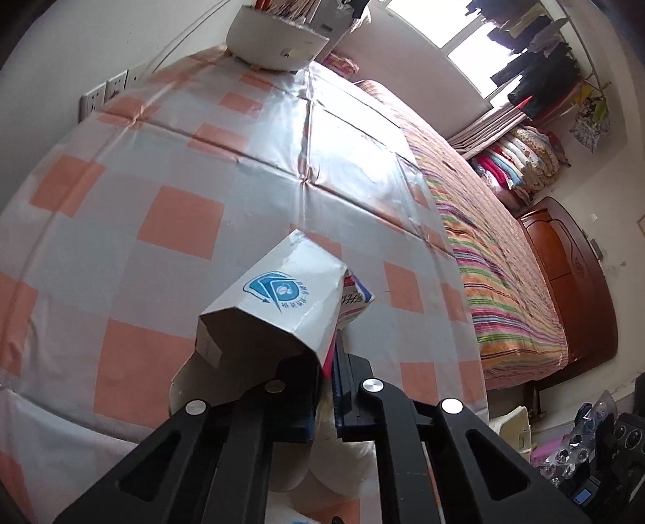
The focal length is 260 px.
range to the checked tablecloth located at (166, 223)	15 cm.
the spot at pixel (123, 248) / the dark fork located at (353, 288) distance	Not in view.
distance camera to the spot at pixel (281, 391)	7 cm.
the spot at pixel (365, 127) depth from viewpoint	49 cm.
